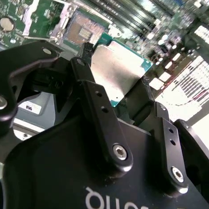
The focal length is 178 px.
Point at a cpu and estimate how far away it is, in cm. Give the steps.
Pixel: (117, 71)
Opposite edges: (94, 50), (133, 85)
Size in the image = √((133 − 94)² + (85 − 50)²) = 52 px
Real size ≈ 4.4 cm
Distance = focal length × real size ÷ size in the image = 178 × 4.4 ÷ 52 = 15.1 cm
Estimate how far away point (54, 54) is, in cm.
10.9
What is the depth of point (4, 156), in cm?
6.2
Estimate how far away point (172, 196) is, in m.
0.074
